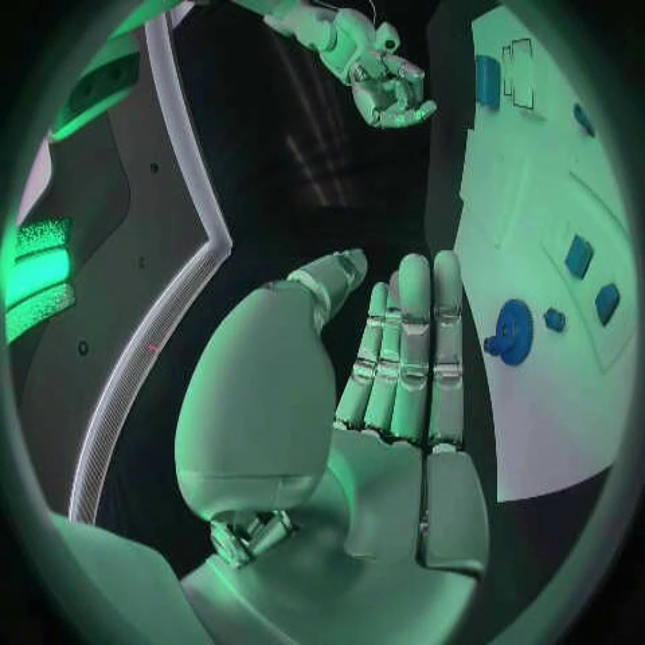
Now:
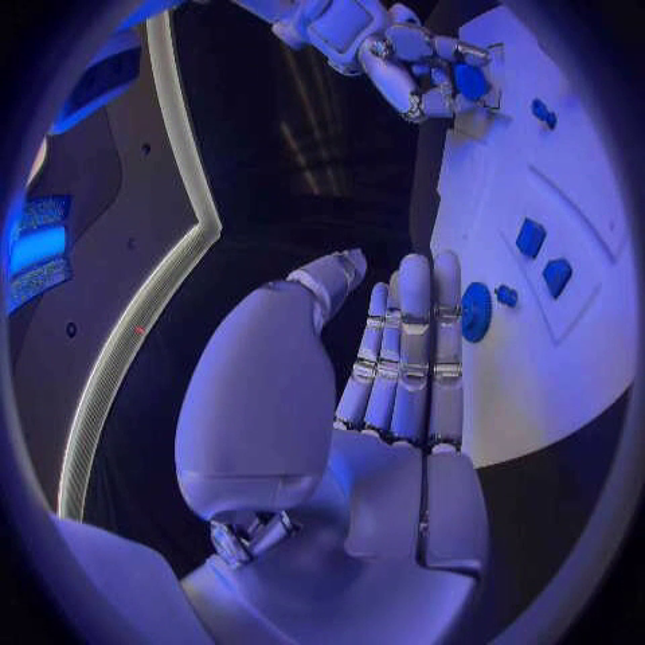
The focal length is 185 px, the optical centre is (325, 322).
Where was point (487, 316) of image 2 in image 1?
[528, 338]
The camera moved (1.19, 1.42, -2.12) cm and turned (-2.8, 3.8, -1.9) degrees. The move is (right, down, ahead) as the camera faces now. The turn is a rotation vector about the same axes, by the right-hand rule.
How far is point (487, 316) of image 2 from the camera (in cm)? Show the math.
Same point in image 1: (528, 338)
Lens distortion: too large to triangulate
Depth by eye: about 11.8 cm
